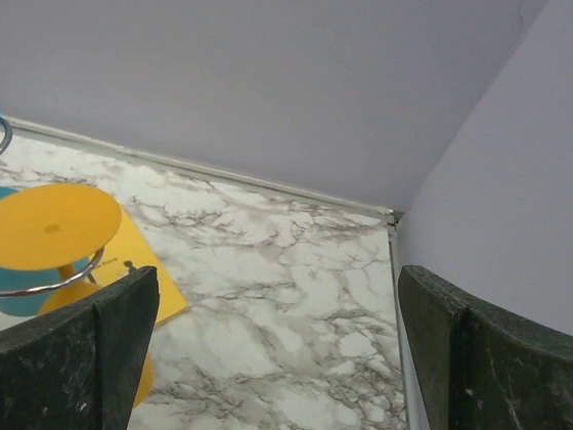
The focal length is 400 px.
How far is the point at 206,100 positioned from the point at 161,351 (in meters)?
0.398

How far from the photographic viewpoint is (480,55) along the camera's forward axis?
0.578 m

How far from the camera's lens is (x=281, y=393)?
20.72 inches

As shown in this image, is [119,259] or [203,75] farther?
[203,75]

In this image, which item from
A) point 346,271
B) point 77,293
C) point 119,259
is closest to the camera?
point 77,293

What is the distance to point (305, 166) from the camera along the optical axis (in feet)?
2.491

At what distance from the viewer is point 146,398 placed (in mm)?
486

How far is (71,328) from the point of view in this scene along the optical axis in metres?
0.090

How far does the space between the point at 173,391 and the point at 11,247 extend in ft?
1.148

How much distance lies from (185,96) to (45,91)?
0.241 meters

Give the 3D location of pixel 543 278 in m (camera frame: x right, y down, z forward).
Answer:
(0.281, 0.070, 0.427)

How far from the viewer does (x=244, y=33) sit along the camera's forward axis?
587mm

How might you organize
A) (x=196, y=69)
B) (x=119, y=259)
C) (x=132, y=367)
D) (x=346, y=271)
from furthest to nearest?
1. (x=346, y=271)
2. (x=196, y=69)
3. (x=119, y=259)
4. (x=132, y=367)

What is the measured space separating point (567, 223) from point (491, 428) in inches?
16.42

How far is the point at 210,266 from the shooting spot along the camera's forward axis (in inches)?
24.69

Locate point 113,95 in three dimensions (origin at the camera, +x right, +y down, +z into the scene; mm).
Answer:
(-291, -200, 683)

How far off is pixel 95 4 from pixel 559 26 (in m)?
0.615

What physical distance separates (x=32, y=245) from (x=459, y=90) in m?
0.611

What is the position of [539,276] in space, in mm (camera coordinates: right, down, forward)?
(280, 68, 433)

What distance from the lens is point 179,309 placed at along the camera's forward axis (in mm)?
556

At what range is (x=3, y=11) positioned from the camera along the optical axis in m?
0.596

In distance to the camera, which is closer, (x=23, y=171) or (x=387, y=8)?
(x=387, y=8)
